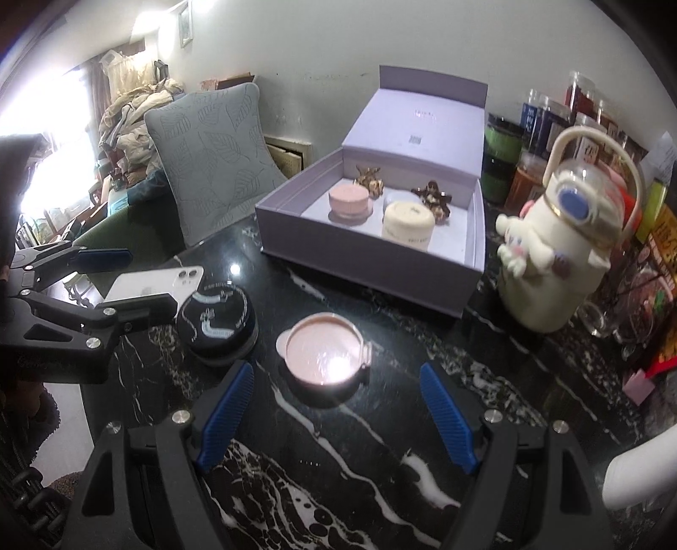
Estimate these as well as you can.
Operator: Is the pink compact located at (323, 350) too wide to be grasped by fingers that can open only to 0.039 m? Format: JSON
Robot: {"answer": true}
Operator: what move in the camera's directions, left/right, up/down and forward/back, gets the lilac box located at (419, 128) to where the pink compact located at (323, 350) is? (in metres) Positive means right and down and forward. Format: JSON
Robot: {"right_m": -0.149, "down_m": 0.316, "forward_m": -0.172}
